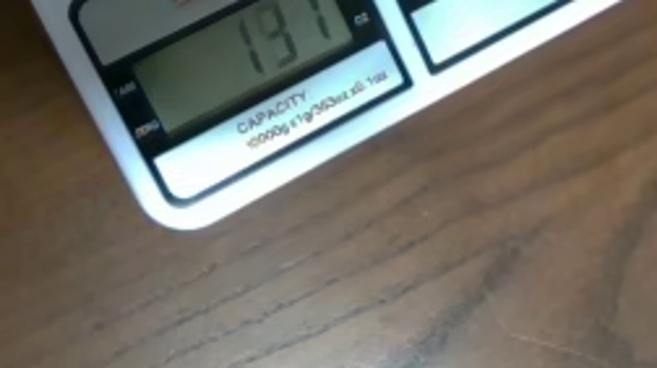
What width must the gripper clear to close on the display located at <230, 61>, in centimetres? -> approx. 2.0 cm
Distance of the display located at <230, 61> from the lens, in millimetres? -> approx. 204 mm
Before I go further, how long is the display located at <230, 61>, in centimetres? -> approx. 5.1 cm
